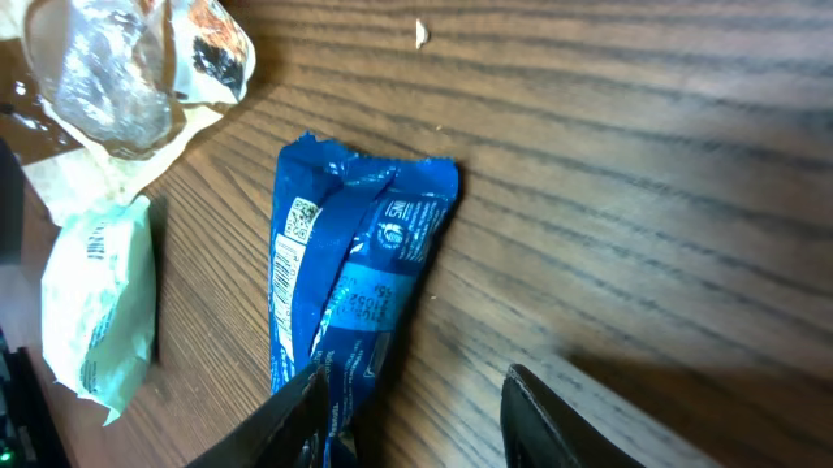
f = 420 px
L/R offset from the jaws to the pale green packet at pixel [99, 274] = Left 17.3 centimeters.
